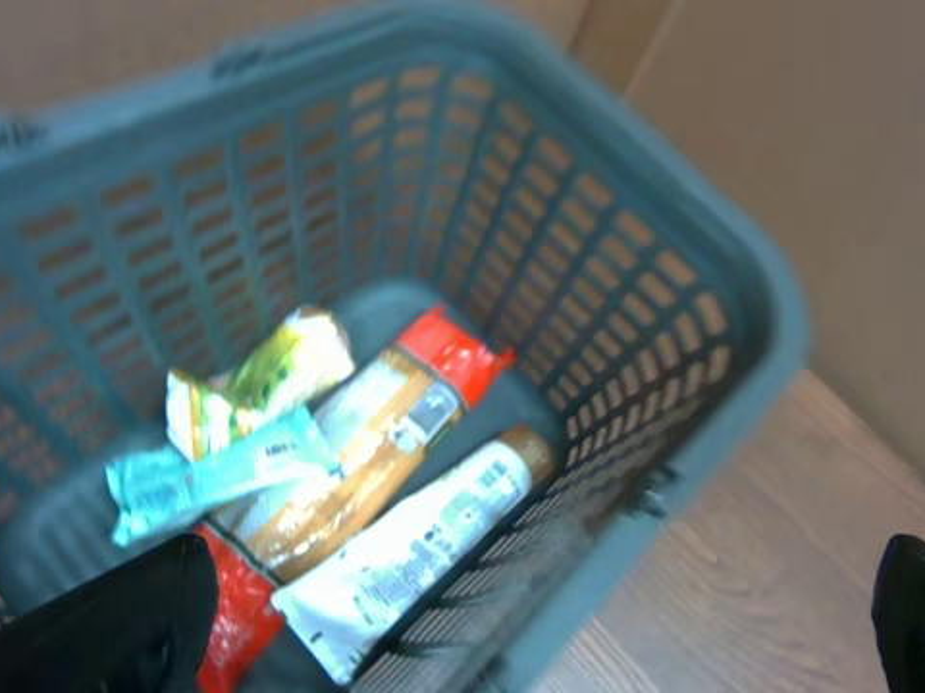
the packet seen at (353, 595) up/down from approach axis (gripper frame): 240 millimeters down
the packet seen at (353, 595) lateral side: left
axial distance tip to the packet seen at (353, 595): 212 millimeters
